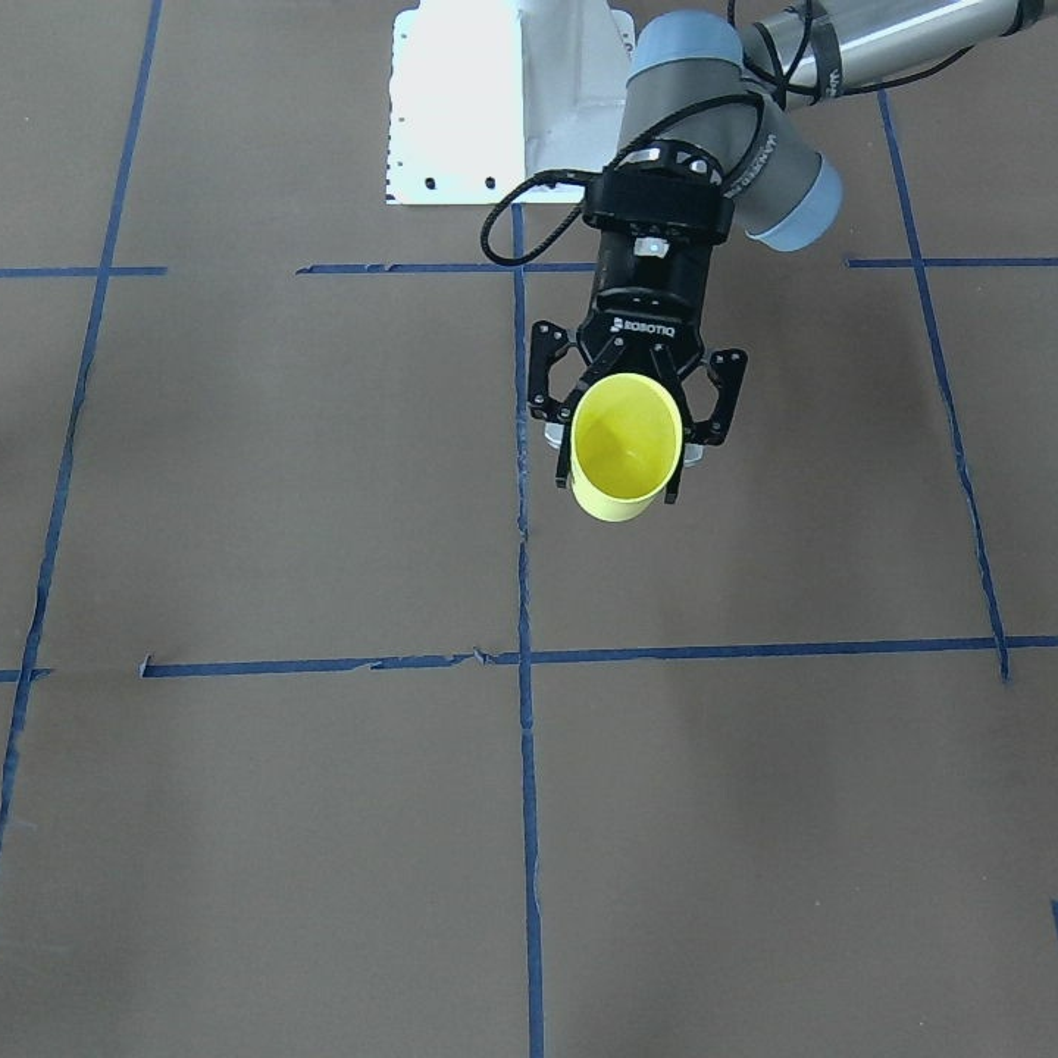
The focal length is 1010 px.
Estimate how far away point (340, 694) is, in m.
0.815
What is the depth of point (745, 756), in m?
0.809
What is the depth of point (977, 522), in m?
0.907
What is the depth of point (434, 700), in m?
0.817
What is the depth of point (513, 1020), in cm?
72.4
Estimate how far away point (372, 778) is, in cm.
79.0
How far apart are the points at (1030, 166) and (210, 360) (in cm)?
86.2
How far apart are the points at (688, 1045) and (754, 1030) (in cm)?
4.9
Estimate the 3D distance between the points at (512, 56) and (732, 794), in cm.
68.2
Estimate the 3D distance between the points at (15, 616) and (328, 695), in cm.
27.0
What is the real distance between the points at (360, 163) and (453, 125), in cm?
10.3
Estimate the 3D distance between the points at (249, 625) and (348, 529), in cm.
11.5
